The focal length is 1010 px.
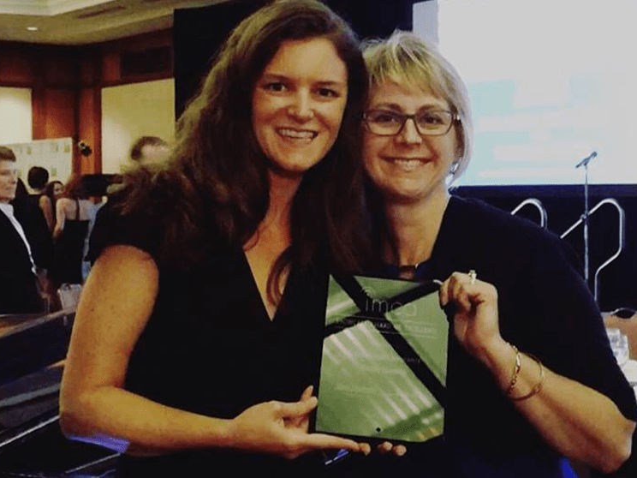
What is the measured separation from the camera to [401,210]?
154 centimetres

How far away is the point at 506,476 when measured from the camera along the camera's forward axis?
56.2 inches

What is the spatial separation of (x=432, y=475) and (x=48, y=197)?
8.75 metres

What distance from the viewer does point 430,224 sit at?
153cm

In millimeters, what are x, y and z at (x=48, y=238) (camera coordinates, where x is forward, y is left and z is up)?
(7863, 2095, 3)

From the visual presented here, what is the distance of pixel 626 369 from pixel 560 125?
3123 millimetres

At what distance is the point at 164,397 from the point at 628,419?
2.15 feet

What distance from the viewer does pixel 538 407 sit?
138 centimetres

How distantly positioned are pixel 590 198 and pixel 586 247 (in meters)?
0.80

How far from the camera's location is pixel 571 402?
4.53 feet

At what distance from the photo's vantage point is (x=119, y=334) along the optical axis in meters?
1.34

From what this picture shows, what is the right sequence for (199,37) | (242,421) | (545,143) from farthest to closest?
(199,37) > (545,143) > (242,421)

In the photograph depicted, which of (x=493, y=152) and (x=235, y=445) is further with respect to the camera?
(x=493, y=152)

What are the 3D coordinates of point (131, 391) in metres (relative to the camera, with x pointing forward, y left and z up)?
(1.37, 0.25, -0.21)

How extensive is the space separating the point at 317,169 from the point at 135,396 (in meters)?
0.43

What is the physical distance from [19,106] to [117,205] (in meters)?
11.4

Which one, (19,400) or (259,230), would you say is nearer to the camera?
(259,230)

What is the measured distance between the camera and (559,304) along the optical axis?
142 cm

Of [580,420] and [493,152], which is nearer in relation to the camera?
[580,420]

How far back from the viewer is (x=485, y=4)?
21.6 ft

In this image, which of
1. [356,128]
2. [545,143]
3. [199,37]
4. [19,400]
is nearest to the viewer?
[356,128]

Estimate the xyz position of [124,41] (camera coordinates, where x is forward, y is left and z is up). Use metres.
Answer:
(11.59, 2.22, 2.26)

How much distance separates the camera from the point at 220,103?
57.0 inches
